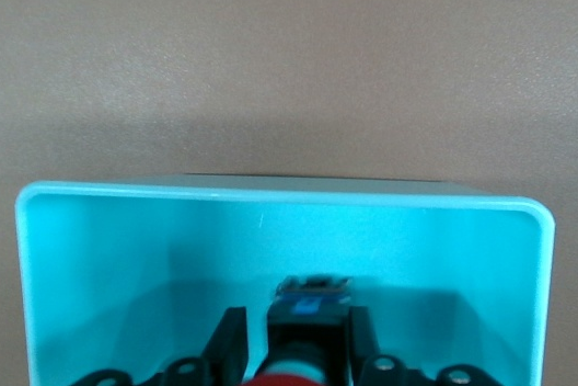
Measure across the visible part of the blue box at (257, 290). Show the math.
Real span ≈ 14.1 cm
Endpoints: (24, 289), (548, 293)
Apparent span = √((548 − 24)² + (293 − 289)²) = 524 px
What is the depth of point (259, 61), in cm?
17.3
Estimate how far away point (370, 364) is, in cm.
11.6
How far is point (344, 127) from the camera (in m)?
0.17
